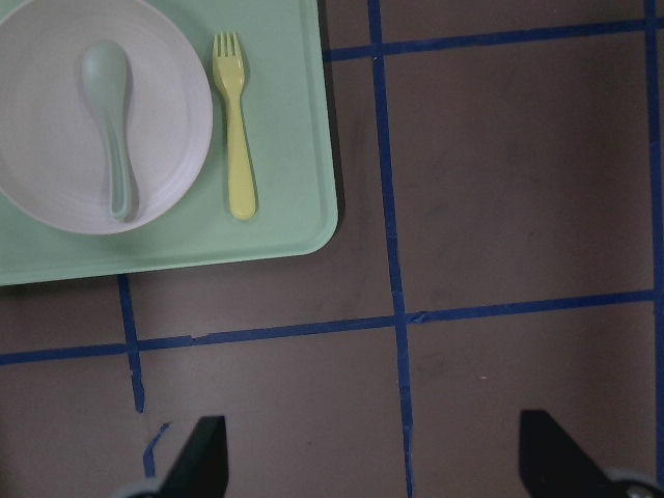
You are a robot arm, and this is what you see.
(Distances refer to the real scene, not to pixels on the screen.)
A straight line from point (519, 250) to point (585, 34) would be 19 cm long.
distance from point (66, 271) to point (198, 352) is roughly 14 cm
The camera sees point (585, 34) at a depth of 41 cm.
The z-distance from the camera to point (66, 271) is 42 cm.
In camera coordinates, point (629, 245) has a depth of 43 cm.
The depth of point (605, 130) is 42 cm.
